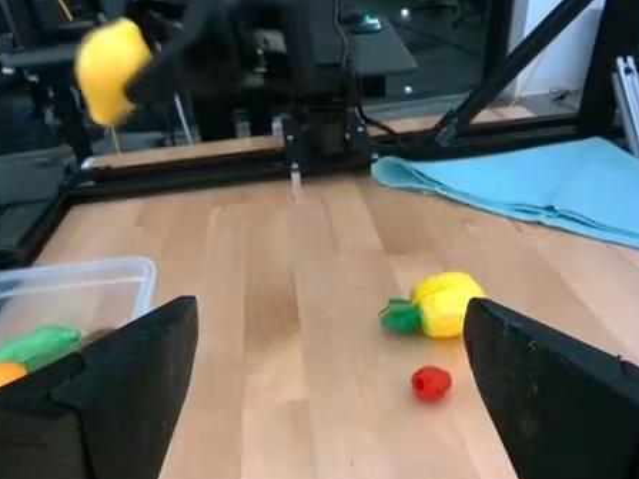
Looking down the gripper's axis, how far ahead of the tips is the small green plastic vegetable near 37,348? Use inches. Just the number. 8.1
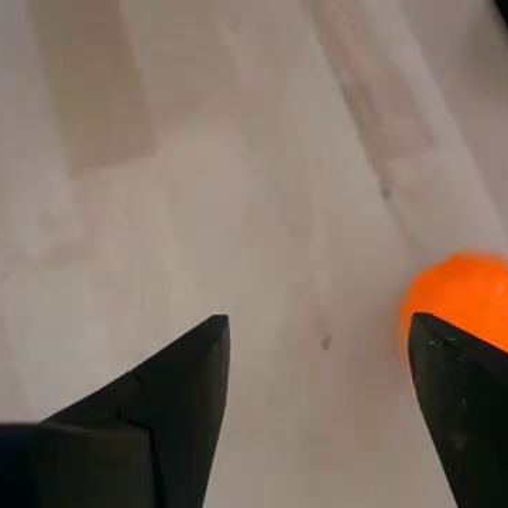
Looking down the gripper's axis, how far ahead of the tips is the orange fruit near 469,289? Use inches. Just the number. 2.3
